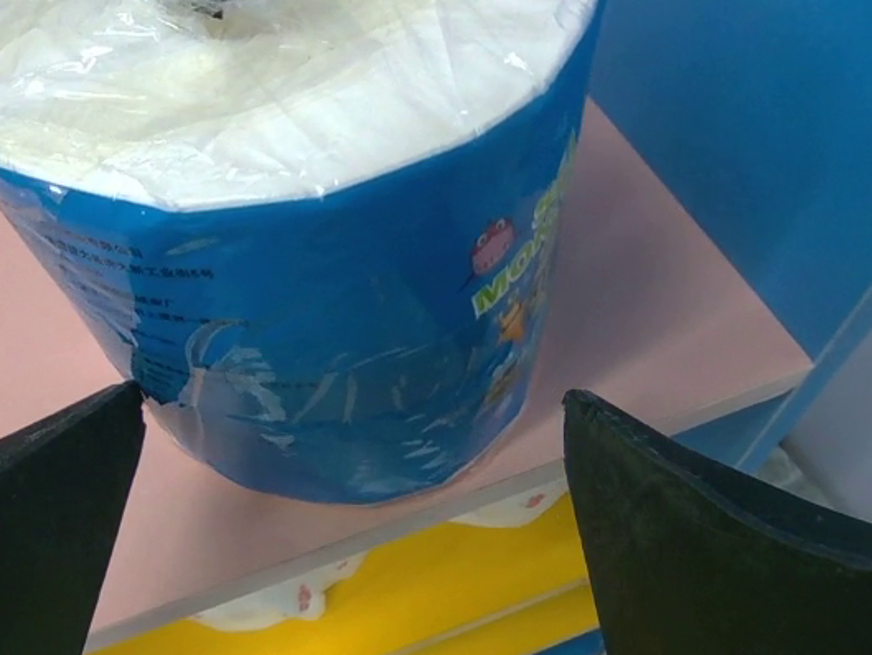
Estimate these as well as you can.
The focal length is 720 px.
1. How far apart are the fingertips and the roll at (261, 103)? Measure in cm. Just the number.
7.3
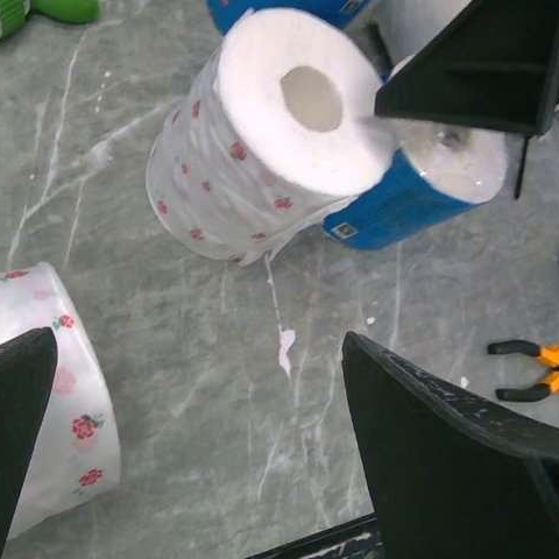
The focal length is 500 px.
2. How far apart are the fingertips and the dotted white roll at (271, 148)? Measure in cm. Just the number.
12.5
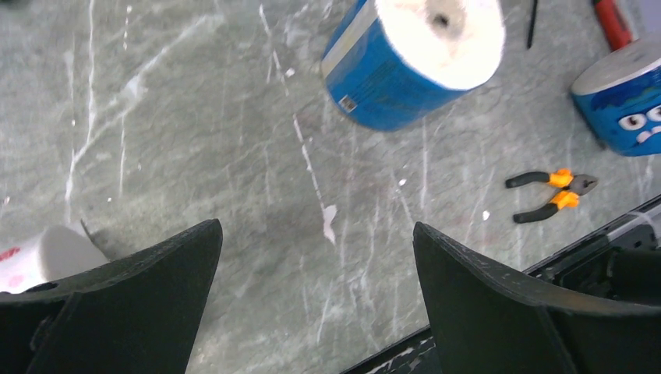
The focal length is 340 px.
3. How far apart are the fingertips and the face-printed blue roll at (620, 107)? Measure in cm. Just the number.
41.4
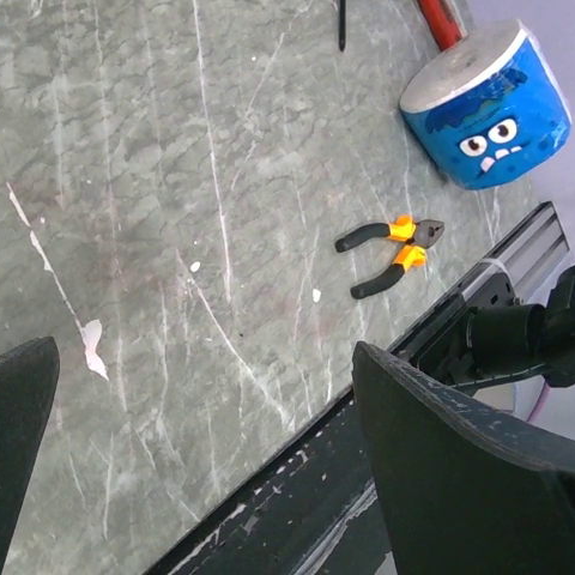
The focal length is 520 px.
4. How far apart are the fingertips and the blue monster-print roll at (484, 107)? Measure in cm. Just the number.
38.8
